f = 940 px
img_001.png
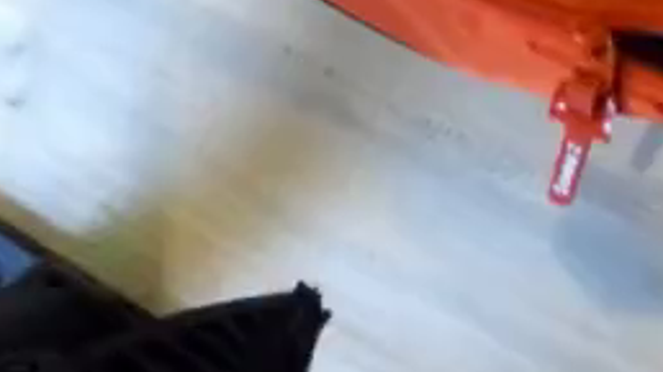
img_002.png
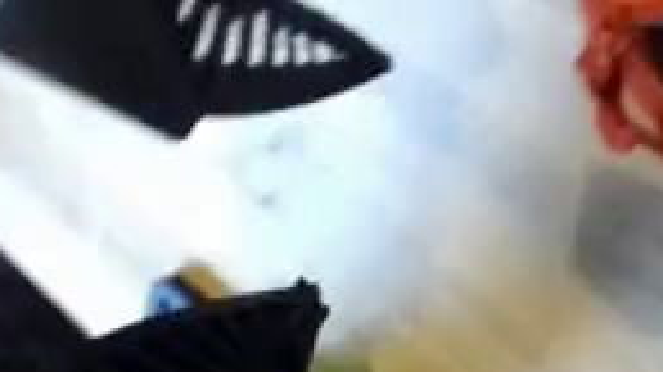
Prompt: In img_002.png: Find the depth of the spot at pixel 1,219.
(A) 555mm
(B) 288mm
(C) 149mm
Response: A

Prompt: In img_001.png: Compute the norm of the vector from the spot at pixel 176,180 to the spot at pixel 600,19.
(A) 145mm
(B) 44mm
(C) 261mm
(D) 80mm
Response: C

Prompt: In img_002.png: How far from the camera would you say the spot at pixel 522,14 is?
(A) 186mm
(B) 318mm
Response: B

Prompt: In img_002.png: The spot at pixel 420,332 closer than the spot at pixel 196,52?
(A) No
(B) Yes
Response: A

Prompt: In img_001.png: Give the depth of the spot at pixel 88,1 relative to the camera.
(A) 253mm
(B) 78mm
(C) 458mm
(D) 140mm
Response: C

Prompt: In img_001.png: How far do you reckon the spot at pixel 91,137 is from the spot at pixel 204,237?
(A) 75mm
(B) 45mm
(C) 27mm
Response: A

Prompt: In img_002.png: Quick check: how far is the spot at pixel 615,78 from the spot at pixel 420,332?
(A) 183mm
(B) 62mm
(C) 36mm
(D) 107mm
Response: A

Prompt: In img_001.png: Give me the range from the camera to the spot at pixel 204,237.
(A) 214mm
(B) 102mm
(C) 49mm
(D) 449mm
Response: D

